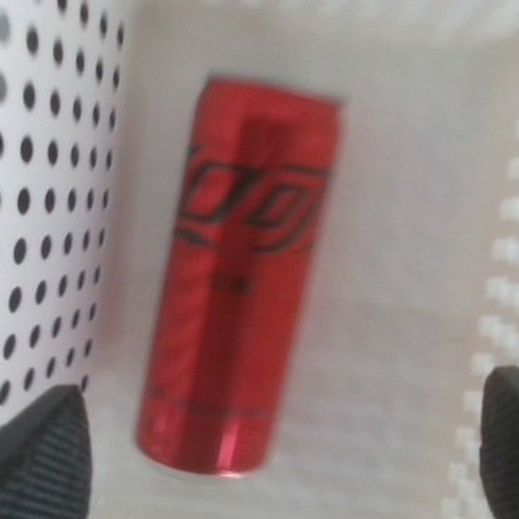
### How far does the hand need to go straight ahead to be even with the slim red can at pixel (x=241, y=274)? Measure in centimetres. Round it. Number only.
10

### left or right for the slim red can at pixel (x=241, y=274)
left

